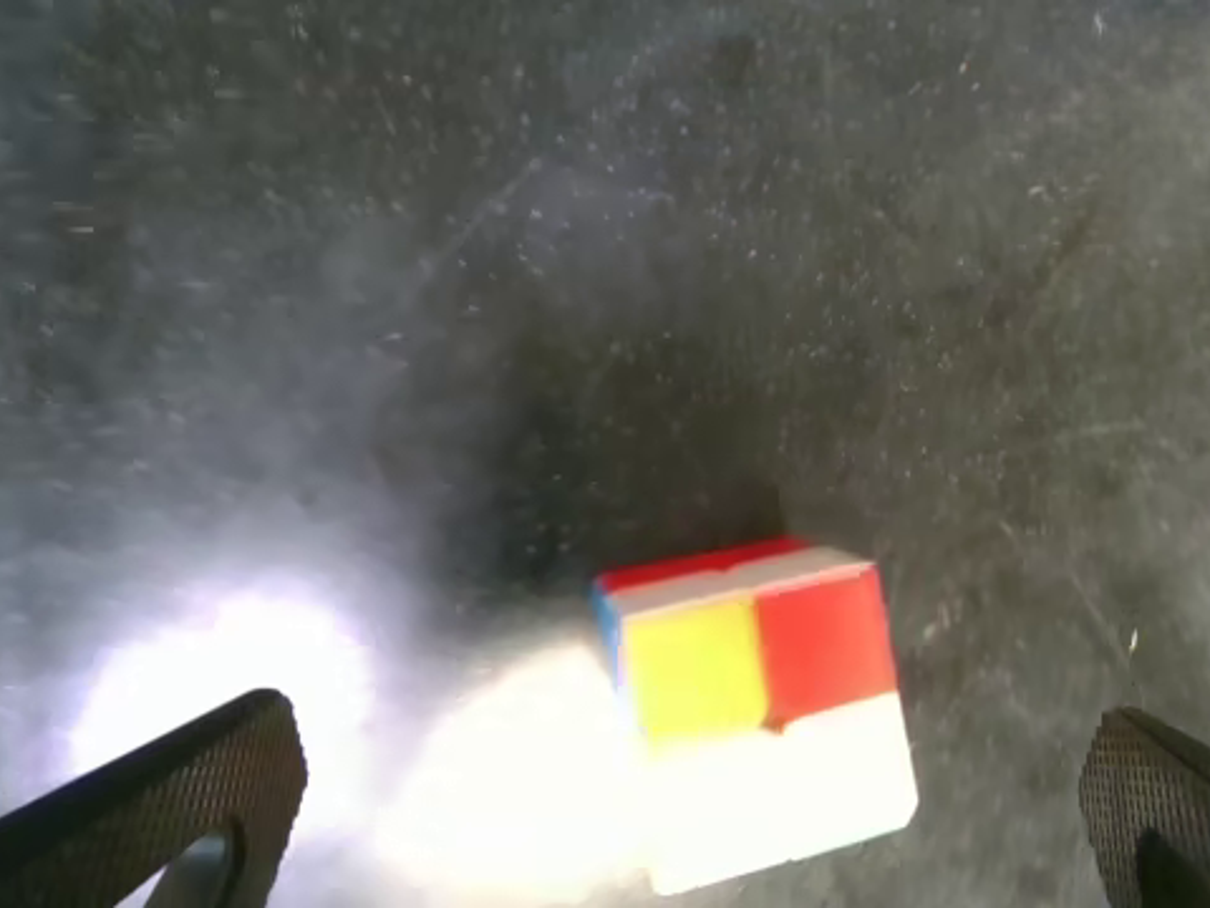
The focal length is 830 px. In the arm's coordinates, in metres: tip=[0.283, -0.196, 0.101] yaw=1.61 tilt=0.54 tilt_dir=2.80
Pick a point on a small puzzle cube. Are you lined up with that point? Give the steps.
Small puzzle cube: at (752, 715)
Where the gripper would land: (636, 629)
Error right in the picture: about 0.021 m
Error up in the picture: about -0.016 m
Picture right, in the arm's axes = (cos(yaw), sin(yaw)) = (cos(1.61), sin(1.61)) = (-0.039, 0.999)
Picture up, in the arm's axes = (-sin(yaw), cos(yaw)) = (-0.999, -0.039)
Move = error right * picture right + error up * picture up = 0.021 * (-0.039, 0.999) + (-0.016) * (-0.999, -0.039) = (0.015, 0.022) m
Target = tip + move = (0.283, -0.196) + (0.015, 0.022) = (0.298, -0.174) m
Distance to move = sqrt(0.015^2 + 0.022^2) = 0.027 m
Lined up (within 0.02 m)? 0.027 >= 0.02, so no
